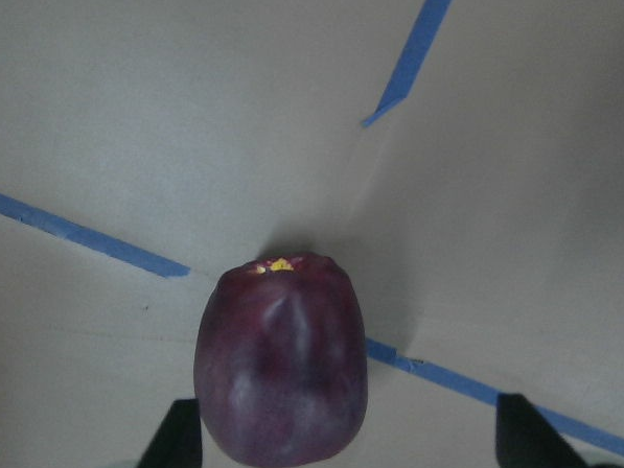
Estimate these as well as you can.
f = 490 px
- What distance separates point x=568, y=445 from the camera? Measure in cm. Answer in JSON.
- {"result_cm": 11.4}
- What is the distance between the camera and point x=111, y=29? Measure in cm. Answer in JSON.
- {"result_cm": 20.7}
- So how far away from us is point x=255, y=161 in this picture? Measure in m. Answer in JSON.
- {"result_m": 0.220}
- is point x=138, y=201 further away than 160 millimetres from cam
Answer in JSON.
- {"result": true}
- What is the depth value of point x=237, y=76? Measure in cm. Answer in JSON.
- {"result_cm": 21.0}
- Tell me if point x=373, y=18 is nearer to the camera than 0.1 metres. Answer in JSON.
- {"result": false}
